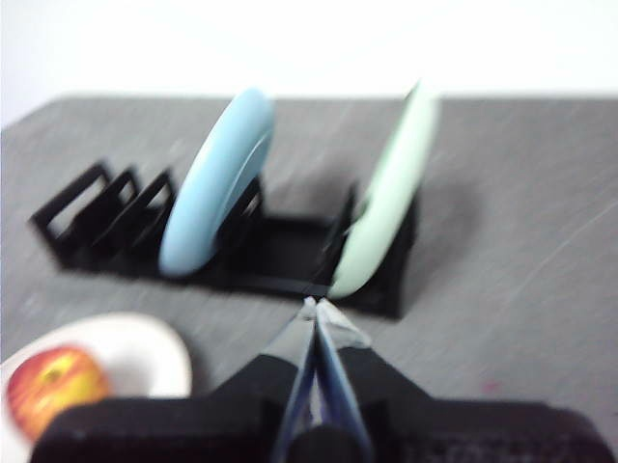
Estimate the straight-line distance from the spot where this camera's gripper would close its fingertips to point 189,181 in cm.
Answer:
23.6

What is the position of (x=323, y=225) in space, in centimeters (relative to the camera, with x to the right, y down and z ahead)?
(0.8, -0.6, 50.0)

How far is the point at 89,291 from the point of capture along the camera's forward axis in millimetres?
488

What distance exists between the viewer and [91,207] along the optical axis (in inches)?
19.15

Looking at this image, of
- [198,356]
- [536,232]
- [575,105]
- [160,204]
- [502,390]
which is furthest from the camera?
[575,105]

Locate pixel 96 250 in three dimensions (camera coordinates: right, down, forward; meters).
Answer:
(-0.253, 0.023, 0.502)

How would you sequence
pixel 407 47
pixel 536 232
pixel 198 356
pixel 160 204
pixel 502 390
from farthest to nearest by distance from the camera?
pixel 407 47 → pixel 160 204 → pixel 536 232 → pixel 198 356 → pixel 502 390

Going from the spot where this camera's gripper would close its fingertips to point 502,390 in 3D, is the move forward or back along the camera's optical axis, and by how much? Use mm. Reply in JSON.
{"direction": "forward", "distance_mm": 205}

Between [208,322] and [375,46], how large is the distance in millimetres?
539

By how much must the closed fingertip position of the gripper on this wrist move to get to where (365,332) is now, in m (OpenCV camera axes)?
(0.045, 0.068, 0.265)

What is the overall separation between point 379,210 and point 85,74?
90.7 centimetres

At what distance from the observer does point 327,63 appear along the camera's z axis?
0.77 meters

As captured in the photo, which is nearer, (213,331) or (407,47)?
(213,331)

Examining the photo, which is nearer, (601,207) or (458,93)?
(601,207)

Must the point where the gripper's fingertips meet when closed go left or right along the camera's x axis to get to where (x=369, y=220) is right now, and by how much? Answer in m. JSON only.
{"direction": "right", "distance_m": 0.036}

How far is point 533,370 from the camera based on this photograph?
0.35 meters

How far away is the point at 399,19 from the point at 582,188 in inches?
15.05

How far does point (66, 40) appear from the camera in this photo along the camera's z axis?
0.91 m

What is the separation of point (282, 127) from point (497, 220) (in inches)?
15.45

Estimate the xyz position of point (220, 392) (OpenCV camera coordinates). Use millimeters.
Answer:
(-18, 30, 81)

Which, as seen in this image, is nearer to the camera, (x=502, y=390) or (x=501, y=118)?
(x=502, y=390)

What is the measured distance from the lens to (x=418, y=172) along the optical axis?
309 millimetres

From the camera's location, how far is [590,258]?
427 millimetres

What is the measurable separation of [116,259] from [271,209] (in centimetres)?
19.2

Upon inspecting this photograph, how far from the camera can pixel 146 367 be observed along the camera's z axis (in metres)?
0.39

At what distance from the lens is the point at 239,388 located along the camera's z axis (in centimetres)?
8.2

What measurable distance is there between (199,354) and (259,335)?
0.187 ft
